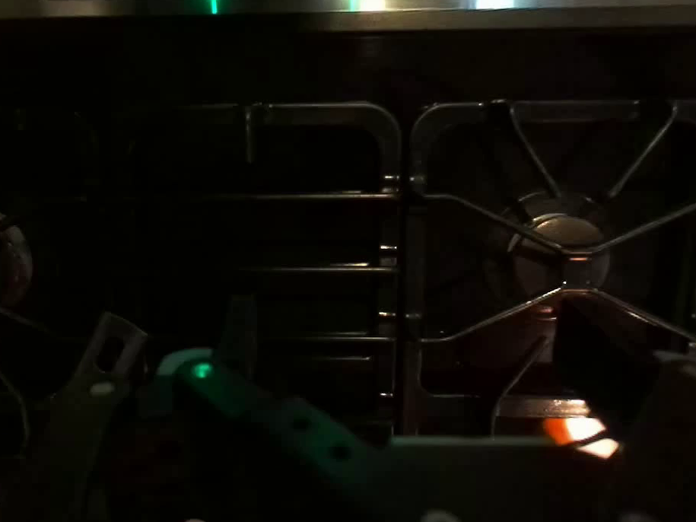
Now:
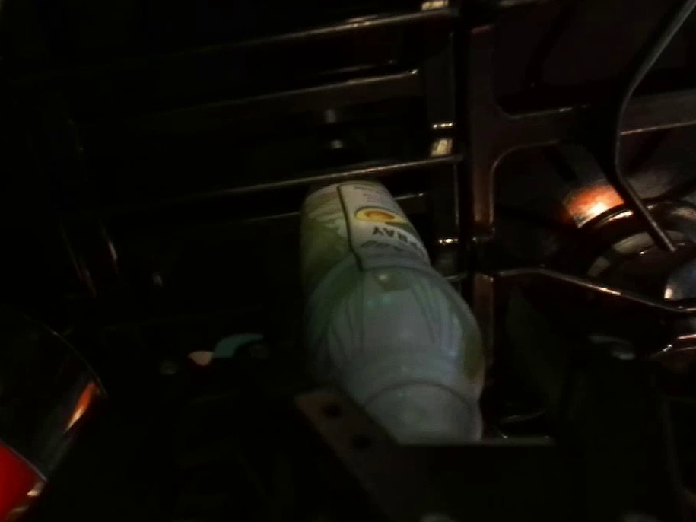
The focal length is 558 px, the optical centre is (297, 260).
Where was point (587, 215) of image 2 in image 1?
hidden
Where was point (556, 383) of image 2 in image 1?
on the gripper
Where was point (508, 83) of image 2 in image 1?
[435, 370]
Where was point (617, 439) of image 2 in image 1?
on the gripper
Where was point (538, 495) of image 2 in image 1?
on the gripper
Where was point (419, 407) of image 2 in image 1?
out of view
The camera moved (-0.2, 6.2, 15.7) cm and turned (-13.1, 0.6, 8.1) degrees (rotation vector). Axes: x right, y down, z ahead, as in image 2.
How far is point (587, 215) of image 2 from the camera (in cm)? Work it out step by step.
Same point in image 1: hidden, so can't triangulate
Depth by eye: about 32.4 cm
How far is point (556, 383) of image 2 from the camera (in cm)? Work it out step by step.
Same point in image 1: it moves with the camera, so can't triangulate
Depth by eye: about 13.3 cm
